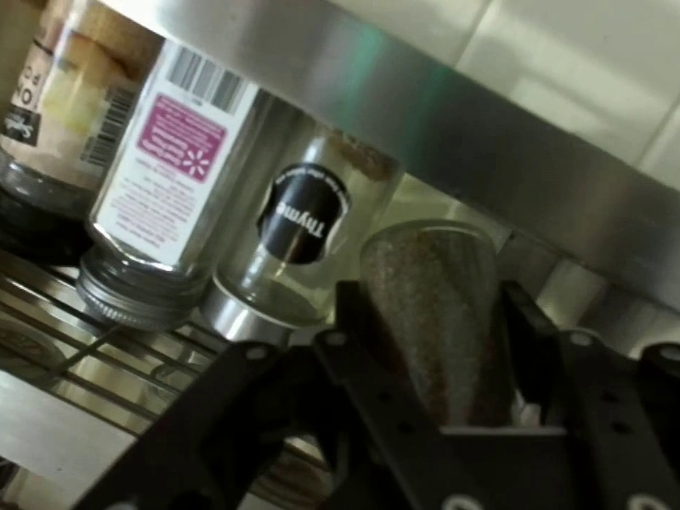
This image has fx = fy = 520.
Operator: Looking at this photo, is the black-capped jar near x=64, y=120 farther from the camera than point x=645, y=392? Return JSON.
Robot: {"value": true}
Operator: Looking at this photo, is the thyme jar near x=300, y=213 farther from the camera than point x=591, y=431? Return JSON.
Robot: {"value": true}
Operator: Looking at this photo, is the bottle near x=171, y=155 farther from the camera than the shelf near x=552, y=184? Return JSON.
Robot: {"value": true}
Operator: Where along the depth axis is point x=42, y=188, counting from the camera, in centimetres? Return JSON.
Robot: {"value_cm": 17.1}
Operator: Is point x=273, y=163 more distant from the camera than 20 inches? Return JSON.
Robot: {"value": false}
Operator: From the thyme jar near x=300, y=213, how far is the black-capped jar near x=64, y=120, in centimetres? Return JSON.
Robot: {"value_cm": 8.2}
